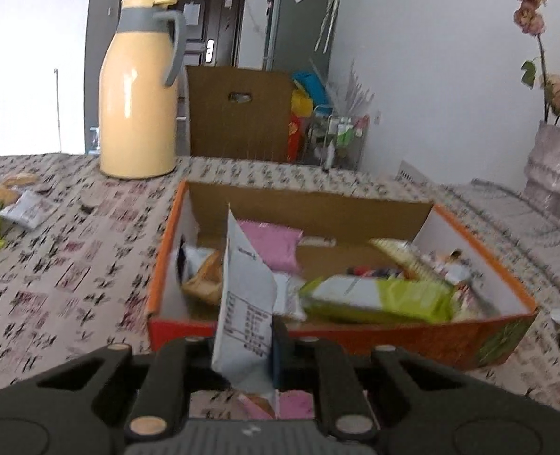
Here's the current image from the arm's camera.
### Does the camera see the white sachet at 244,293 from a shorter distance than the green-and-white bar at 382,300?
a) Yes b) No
a

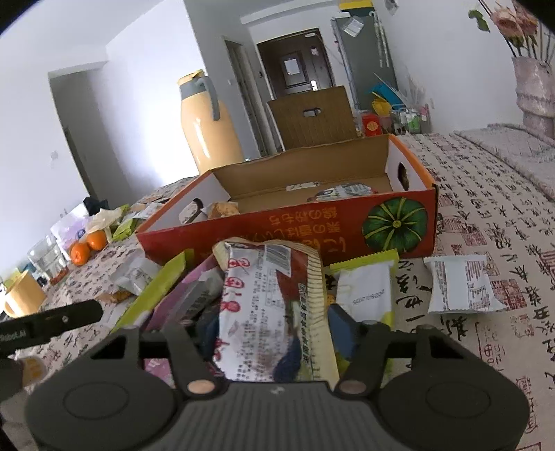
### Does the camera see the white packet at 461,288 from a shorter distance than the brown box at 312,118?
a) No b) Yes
b

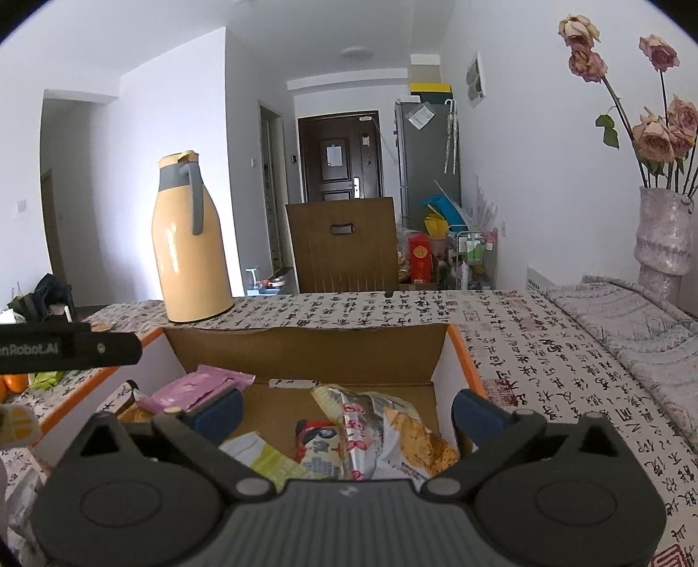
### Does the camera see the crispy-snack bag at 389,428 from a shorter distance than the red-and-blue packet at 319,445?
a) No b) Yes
b

